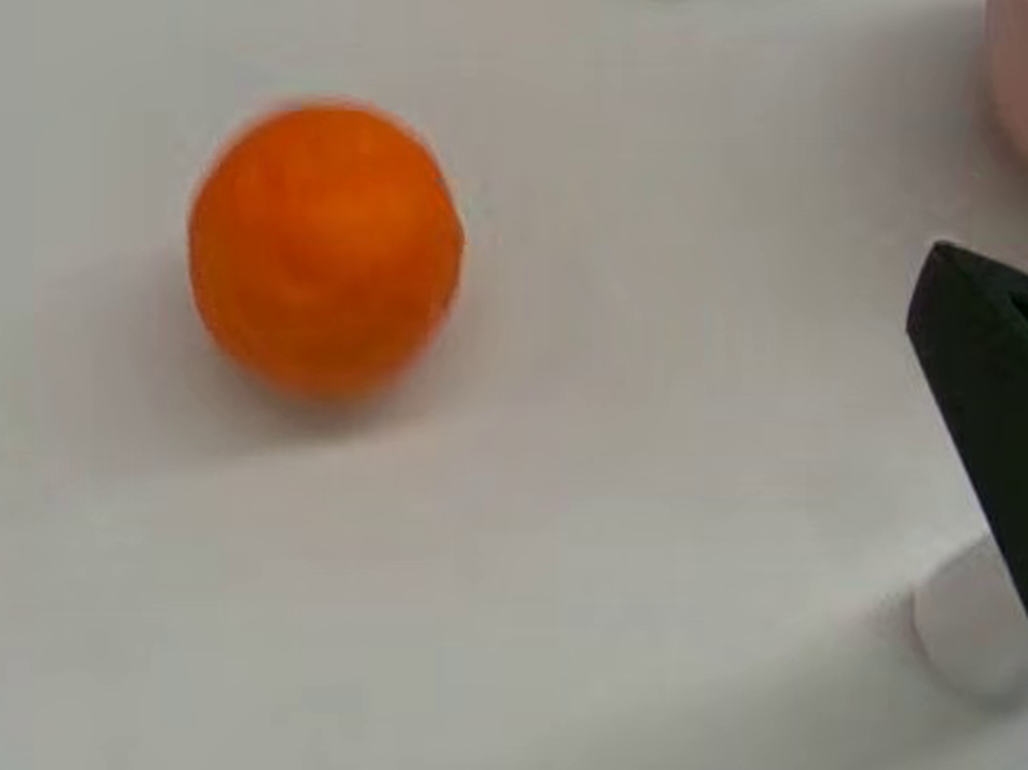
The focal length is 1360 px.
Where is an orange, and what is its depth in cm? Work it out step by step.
Position in the image: (325, 220)
Opposite edges: (247, 370), (402, 126)
Span in the image = √((402 - 247)² + (370 - 126)²) = 289 px
Physical span ≈ 7.6 cm
Distance from the camera = focal length · physical span / span in the image = 1360 · 7.6 / 289 = 35.8 cm
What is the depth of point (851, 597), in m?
0.37
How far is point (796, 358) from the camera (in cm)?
40.3
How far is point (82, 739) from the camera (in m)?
0.35
